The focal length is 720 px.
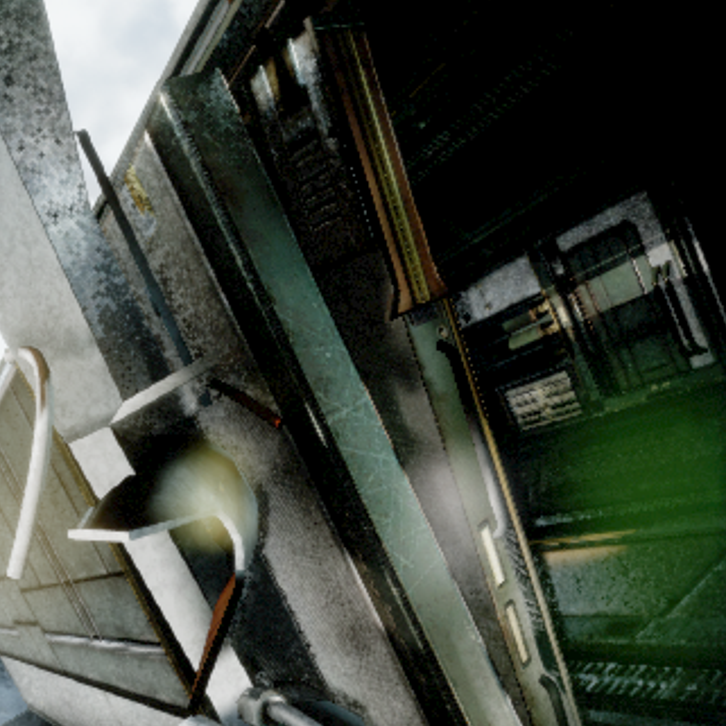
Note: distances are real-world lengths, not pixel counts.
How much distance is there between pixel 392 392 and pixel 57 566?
9.90ft

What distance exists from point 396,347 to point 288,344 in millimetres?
259

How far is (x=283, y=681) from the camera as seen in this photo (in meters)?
2.04

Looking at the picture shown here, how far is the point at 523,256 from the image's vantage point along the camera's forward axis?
11.4m

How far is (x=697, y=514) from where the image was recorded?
655 centimetres

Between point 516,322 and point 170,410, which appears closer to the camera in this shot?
point 170,410

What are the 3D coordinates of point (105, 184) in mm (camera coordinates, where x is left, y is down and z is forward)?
(557, -369, 1626)

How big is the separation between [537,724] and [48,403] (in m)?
1.55

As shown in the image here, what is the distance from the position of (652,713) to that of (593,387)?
24.9ft

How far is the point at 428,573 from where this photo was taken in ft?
5.71

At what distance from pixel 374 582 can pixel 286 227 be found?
2.94 feet

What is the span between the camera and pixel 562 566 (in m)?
6.81

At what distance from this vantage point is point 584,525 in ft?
25.3

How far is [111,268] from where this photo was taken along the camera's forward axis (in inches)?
83.2

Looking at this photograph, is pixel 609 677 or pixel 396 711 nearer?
pixel 396 711

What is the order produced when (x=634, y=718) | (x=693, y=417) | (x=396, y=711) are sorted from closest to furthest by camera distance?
(x=396, y=711) → (x=634, y=718) → (x=693, y=417)

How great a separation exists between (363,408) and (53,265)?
0.83 m

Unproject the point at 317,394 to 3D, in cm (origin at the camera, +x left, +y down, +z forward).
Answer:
(11, 8, 172)

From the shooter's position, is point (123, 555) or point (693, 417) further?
point (693, 417)

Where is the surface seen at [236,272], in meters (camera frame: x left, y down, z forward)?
(0.30, -0.20, 1.78)

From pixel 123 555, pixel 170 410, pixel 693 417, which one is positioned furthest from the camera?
pixel 693 417

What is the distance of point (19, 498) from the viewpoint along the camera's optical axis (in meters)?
4.01

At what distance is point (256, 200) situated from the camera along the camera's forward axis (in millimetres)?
1777
